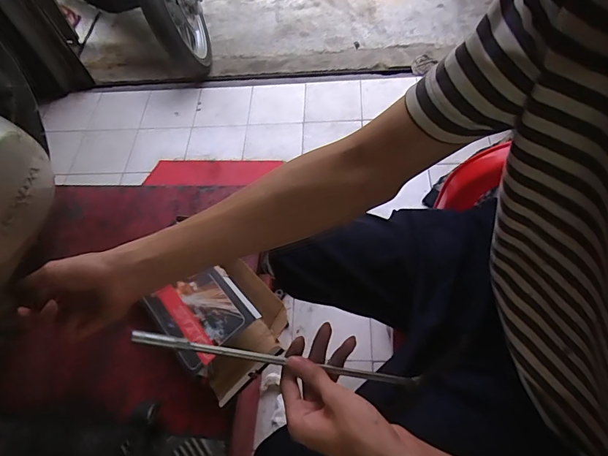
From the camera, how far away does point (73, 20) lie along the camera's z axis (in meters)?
2.089

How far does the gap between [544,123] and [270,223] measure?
0.751 ft

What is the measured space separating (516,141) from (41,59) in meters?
1.704

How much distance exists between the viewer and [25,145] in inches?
16.28

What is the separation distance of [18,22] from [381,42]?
135.6cm

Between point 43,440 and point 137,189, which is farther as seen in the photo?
point 137,189

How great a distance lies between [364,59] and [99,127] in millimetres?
1080

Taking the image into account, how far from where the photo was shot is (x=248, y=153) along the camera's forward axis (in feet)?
4.556

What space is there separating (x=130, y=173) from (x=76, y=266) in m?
1.083

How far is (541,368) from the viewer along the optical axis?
0.429 m

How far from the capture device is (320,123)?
1.434m

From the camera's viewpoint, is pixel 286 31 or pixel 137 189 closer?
pixel 137 189

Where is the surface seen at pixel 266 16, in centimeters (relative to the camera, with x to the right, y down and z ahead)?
(-17.7, -99.5, 191.5)

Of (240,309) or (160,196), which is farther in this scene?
(160,196)

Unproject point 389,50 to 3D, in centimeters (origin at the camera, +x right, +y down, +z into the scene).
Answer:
(36.5, -75.7, 173.1)

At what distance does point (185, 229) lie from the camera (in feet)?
1.277

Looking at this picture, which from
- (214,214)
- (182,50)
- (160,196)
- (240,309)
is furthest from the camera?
(182,50)

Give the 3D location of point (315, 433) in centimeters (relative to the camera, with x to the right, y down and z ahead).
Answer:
(0.9, 16.7, 33.1)

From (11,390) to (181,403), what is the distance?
266 mm

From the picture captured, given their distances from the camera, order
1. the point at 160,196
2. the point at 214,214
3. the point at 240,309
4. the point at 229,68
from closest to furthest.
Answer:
the point at 214,214
the point at 240,309
the point at 160,196
the point at 229,68

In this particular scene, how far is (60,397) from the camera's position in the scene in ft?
1.852

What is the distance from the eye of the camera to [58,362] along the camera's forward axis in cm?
59.5

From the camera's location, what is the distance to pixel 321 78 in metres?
1.601
